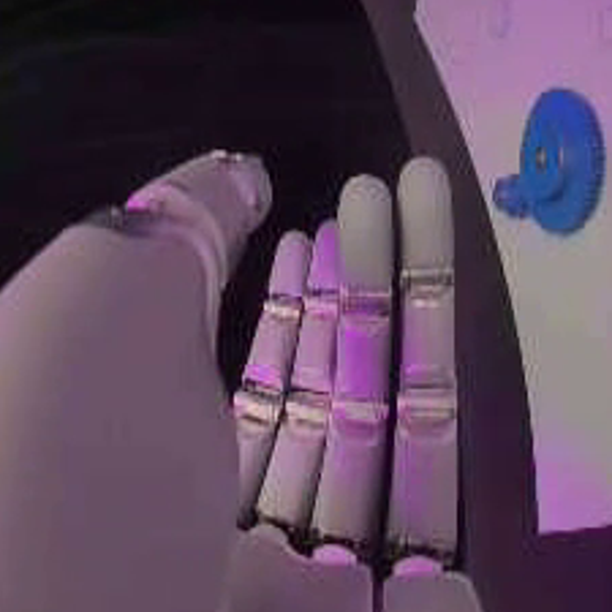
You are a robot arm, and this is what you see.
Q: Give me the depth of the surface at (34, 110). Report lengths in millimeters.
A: It's roughly 744 mm from the lens.
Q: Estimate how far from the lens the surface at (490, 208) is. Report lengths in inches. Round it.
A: About 11 in.
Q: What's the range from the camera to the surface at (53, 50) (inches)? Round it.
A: Roughly 33 in from the viewpoint.
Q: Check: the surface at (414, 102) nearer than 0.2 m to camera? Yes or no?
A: No.
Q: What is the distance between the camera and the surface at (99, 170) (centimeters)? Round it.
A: Its depth is about 68 cm.
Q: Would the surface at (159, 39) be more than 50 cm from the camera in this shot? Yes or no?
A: Yes.
